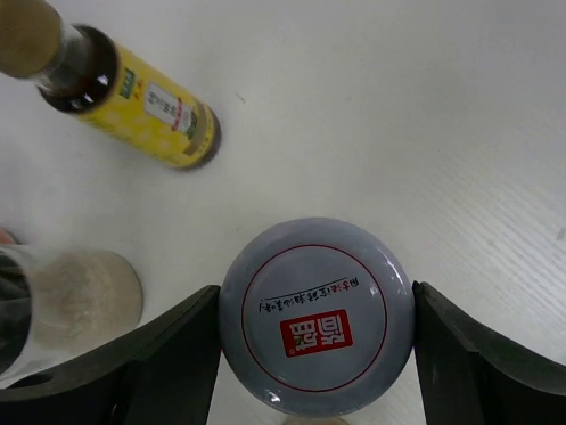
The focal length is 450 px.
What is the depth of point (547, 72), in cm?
25.5
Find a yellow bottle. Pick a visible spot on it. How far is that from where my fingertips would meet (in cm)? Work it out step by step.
Where the fingertips would meet: at (318, 294), depth: about 14.9 cm
Yellow bottle: at (88, 78), depth: about 17.1 cm
Forward = object depth - fingertip depth = 17.1 - 14.9 = 2.2 cm
Right of the fingertips: about -8.9 cm
Down from the fingertips: about -8.0 cm
Straight-line distance = sqrt(forward^2 + right^2 + down^2) = sqrt(2.2^2 + (-8.9)^2 + (-8.0)^2) = 12.2 cm
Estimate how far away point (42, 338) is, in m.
0.20
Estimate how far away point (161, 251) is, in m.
0.28
